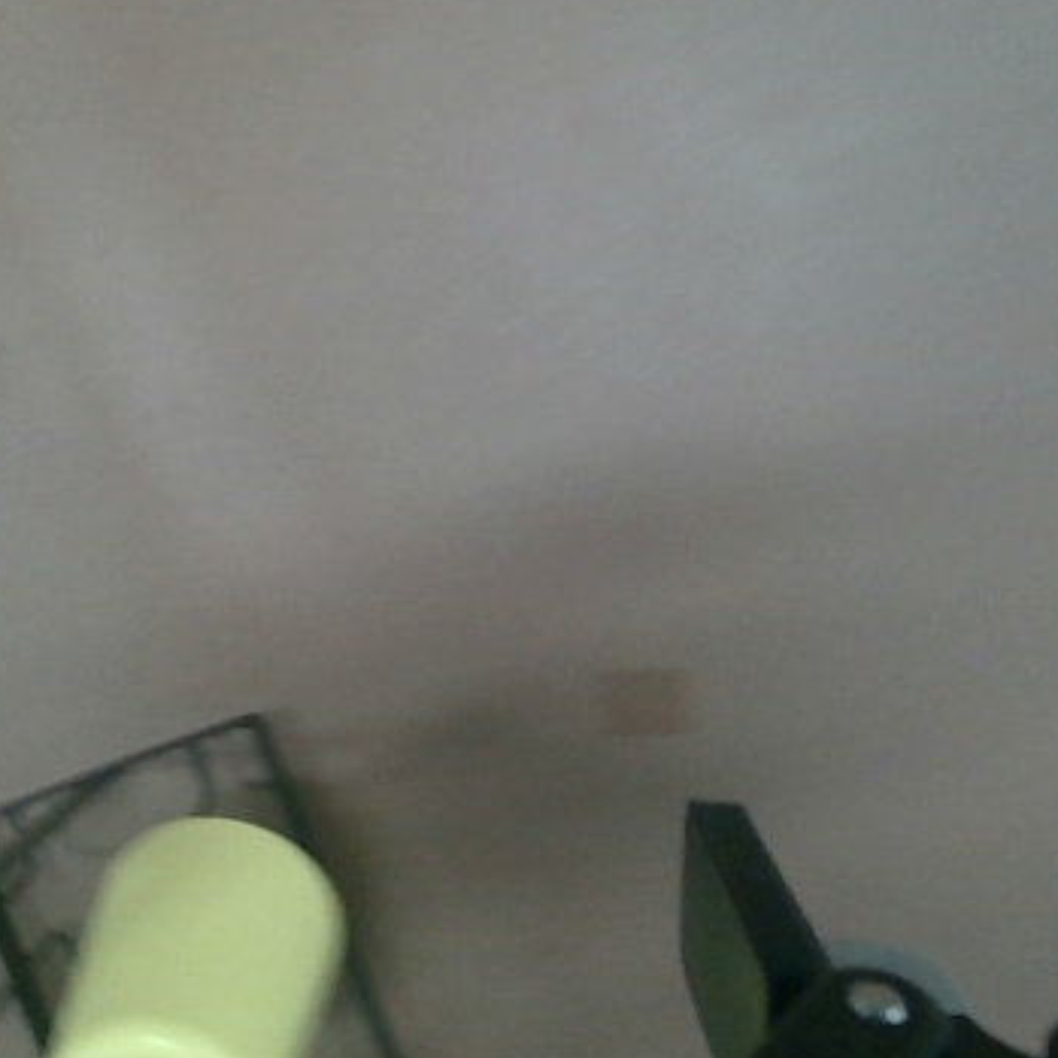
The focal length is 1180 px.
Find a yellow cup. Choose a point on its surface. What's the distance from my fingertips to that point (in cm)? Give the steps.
Where the fingertips would meet: pixel (348, 826), depth ≈ 16.4 cm
Yellow cup: pixel (213, 941), depth ≈ 27.0 cm
Forward = object depth − fingertip depth = 27.0 − 16.4 = 10.6 cm
Right of the fingertips ≈ -3.8 cm
Down from the fingertips ≈ 6.6 cm
Total distance = √(forward² + right² + down²) = √(10.6² + (-3.8)² + 6.6²) = 13.1 cm
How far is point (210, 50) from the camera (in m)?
0.434
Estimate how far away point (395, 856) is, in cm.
43.4
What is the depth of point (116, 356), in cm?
44.3
